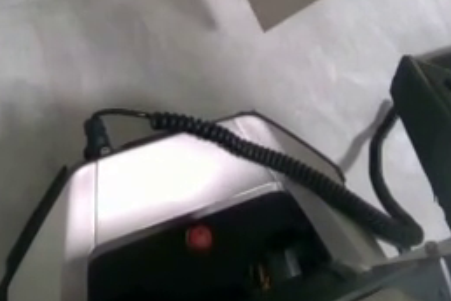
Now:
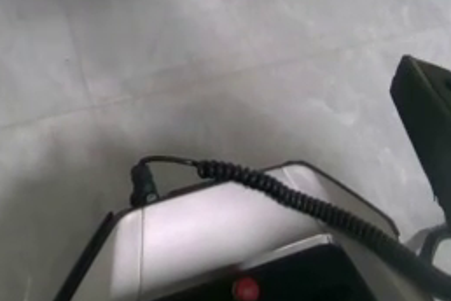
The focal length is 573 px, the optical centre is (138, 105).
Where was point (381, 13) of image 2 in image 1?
out of view
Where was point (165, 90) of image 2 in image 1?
out of view
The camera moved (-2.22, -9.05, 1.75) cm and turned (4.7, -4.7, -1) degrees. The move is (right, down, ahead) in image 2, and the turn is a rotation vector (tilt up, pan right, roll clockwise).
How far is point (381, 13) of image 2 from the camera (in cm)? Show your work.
Same point in image 1: out of view, so can't triangulate
Depth by eye: about 105.8 cm
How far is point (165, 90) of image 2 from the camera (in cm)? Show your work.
Same point in image 1: out of view, so can't triangulate
Depth by eye: about 93.1 cm
